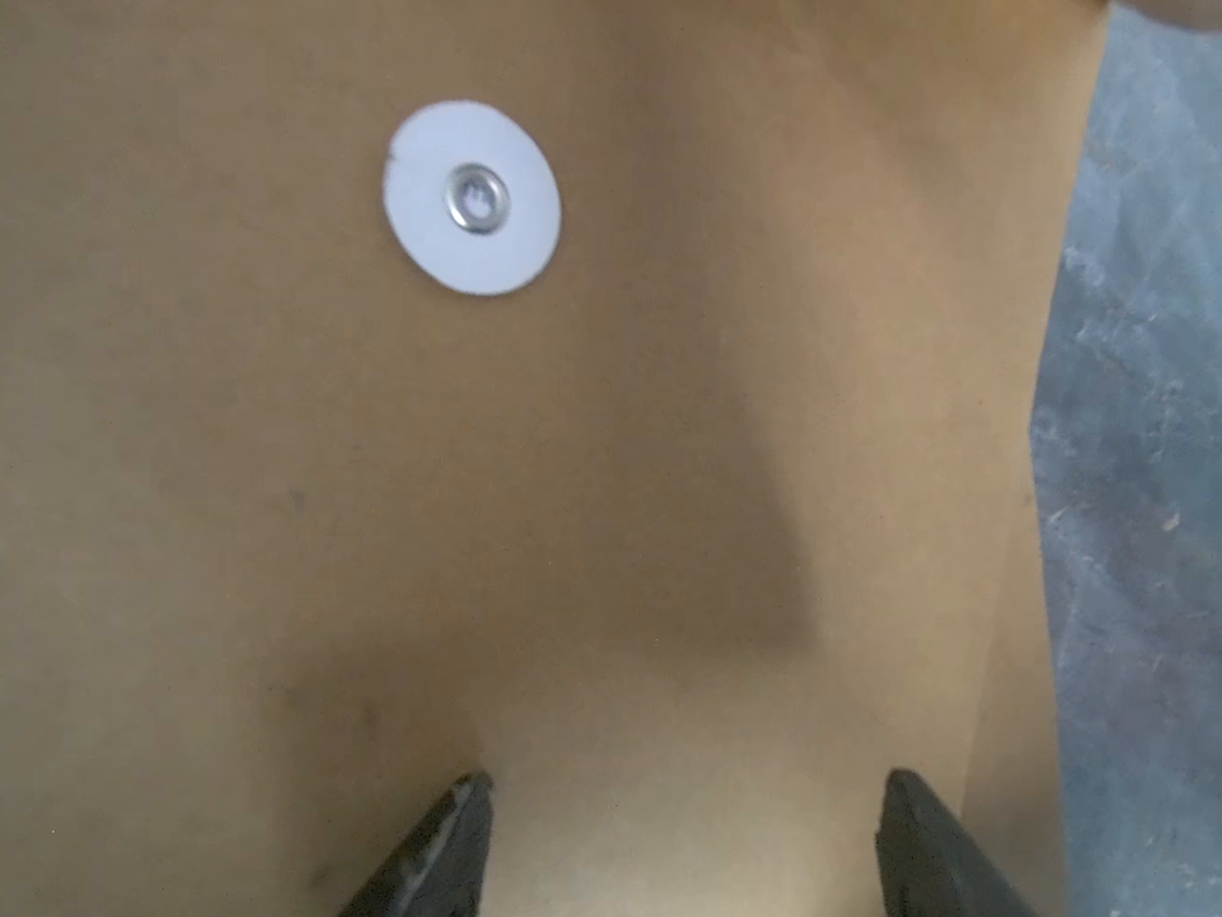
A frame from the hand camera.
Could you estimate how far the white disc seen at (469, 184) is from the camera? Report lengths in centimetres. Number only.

8.6

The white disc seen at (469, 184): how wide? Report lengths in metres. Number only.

0.024

